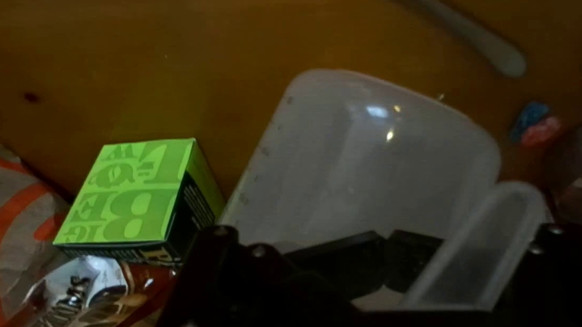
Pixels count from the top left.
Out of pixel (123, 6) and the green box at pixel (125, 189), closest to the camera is pixel (123, 6).
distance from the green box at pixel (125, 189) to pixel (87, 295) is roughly 6.6 centimeters
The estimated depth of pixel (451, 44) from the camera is 20.4 centimeters.
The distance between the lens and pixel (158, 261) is 22.9 centimeters.
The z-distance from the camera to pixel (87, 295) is 20.1 centimeters.
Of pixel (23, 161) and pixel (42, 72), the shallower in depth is pixel (42, 72).
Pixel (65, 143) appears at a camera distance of 28.3 centimeters.
